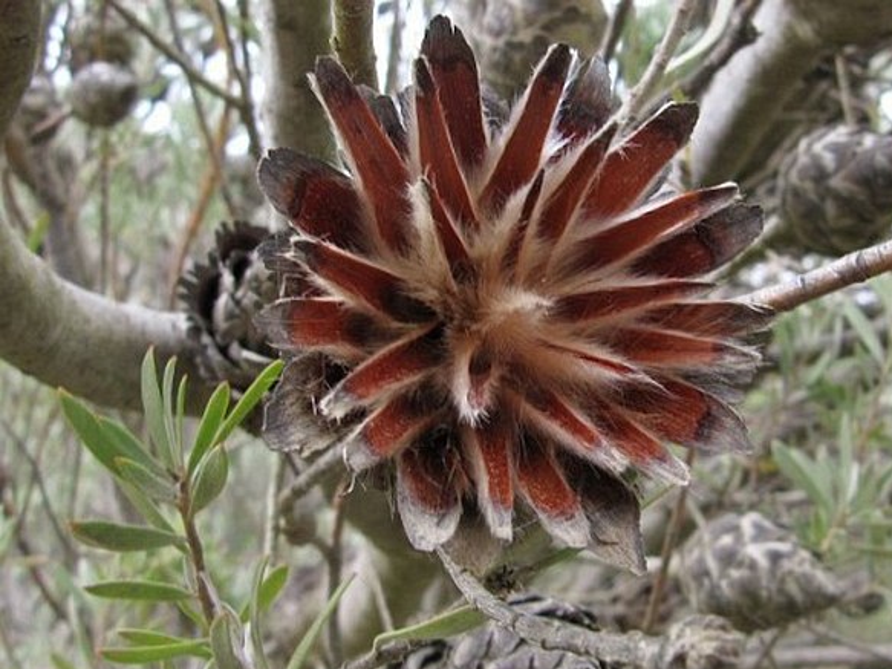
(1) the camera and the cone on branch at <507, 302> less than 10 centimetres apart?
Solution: no
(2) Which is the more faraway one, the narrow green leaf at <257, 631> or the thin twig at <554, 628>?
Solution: the narrow green leaf
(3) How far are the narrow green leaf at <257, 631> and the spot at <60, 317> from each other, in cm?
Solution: approximately 6.1 centimetres
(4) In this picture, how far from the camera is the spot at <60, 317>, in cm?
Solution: approximately 24.9 centimetres
